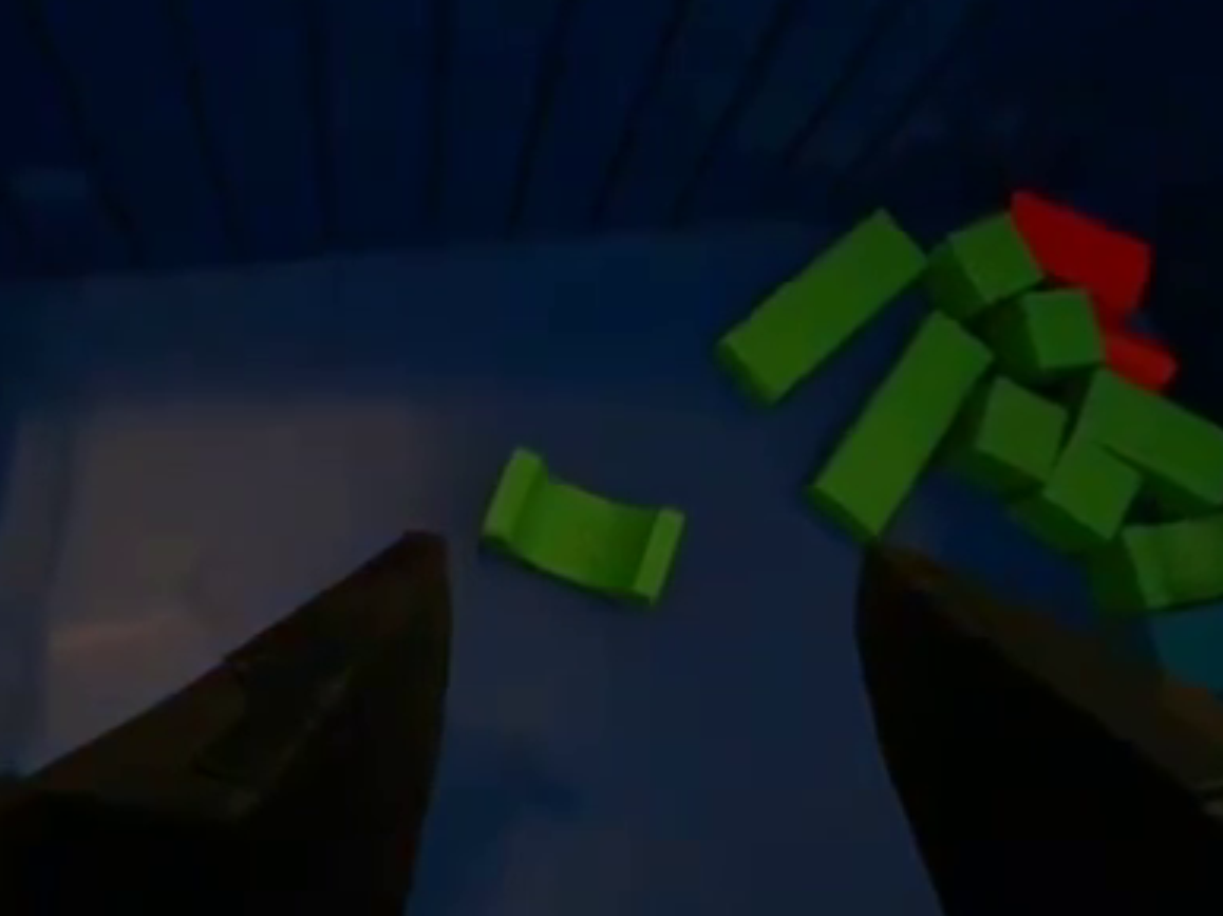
If the green block at (777, 347) is handed over to where the greenish rectangular block at (1009, 429) sits, which way does it travel in the image, right or left?
Answer:
right
If the camera pans steadily, which direction, right or left, keeps the long green brick at (898, 432) in view the longest?
Answer:
right
Which side of the green block at (777, 347), left or right in the image, would need padding to protect it from a sideways knock against the greenish rectangular block at (1009, 429)?
Answer:
right
